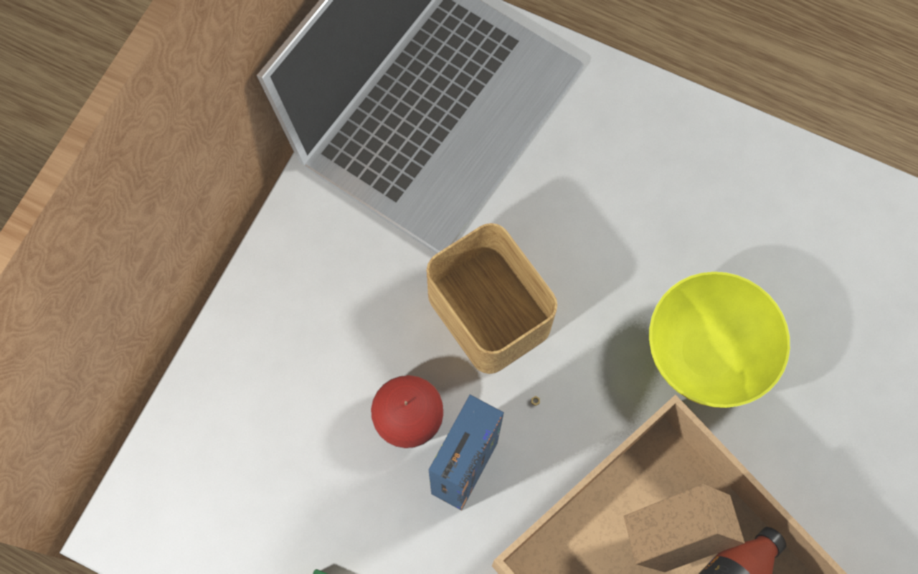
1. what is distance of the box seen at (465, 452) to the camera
1.11 m
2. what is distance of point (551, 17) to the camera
2.22 m
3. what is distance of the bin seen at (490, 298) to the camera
1.33 m
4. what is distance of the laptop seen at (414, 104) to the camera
1.40 m
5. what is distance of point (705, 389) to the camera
1.29 m
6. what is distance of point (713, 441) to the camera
1.21 m
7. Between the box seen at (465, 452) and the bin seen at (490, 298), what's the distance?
0.27 m
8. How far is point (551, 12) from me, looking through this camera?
2.23 m
